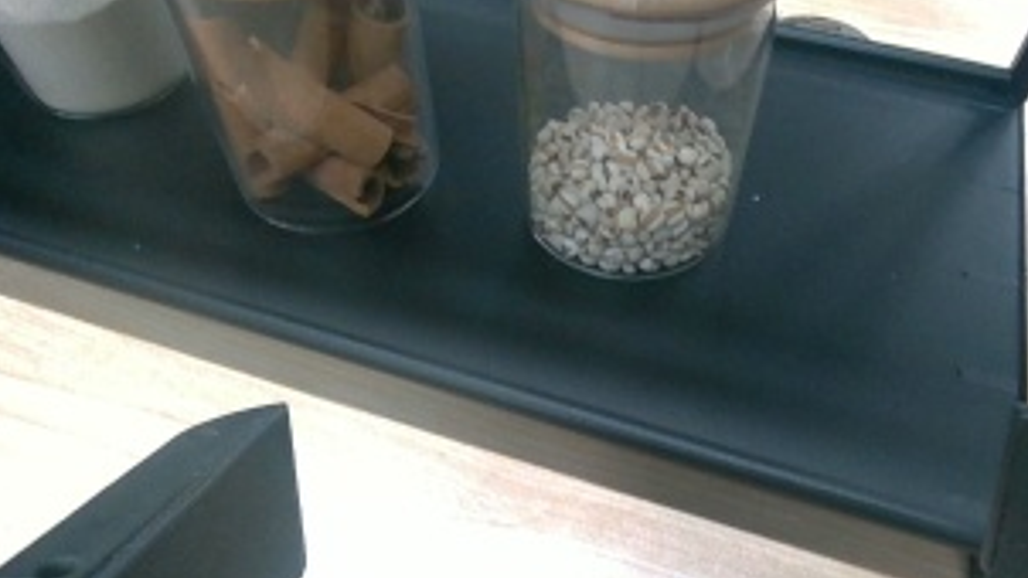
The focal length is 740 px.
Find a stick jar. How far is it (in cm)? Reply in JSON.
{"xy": [308, 103], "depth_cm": 19.6}
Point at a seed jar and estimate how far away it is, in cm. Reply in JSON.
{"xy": [631, 134], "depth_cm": 18.0}
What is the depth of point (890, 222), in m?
0.235
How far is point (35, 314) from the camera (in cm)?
22.3
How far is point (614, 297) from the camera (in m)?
0.215
